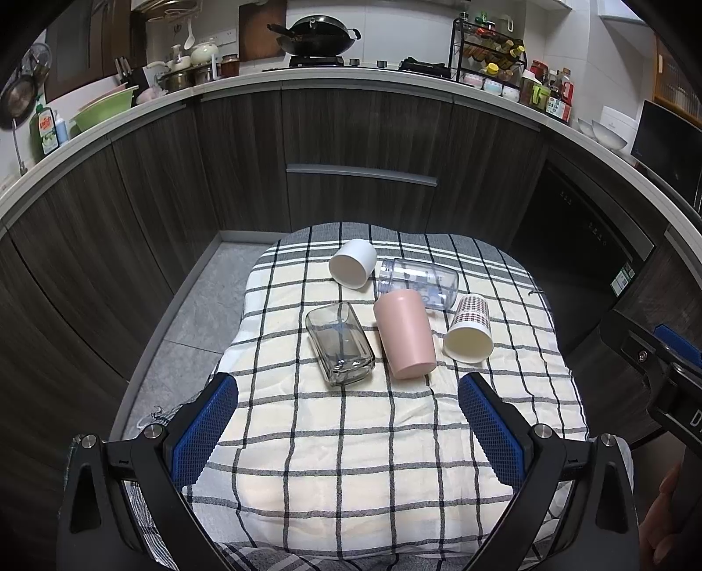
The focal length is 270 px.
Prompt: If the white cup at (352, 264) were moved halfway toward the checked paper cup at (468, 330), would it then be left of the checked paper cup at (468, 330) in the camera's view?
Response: yes

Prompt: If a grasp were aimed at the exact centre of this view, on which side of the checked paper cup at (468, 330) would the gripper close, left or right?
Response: left

